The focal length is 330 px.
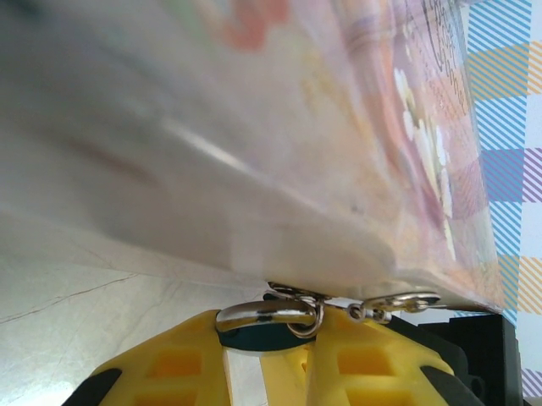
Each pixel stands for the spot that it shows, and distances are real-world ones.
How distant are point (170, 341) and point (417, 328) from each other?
0.308ft

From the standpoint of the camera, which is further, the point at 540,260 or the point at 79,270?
the point at 540,260

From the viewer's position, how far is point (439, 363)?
6.4 cm

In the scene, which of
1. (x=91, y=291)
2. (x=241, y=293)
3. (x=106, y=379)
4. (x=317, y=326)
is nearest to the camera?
(x=106, y=379)

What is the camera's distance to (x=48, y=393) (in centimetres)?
11.6

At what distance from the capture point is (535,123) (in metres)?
0.537

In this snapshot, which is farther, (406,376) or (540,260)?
(540,260)

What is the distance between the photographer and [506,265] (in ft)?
1.790

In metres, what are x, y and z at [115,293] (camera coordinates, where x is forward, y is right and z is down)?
(0.135, -0.062, 0.037)

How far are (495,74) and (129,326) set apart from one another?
2.253 ft

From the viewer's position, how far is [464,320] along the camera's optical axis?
14.8cm

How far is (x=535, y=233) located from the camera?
52.8 cm

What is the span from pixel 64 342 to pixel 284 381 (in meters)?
0.080

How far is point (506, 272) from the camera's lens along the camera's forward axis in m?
0.546

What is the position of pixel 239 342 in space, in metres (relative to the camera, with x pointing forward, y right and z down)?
(0.081, -0.007, 0.034)

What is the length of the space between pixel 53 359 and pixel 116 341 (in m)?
0.024

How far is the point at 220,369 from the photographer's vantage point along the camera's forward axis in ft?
0.243

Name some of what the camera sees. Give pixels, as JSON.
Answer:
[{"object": "pink tin", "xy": [279, 152]}]
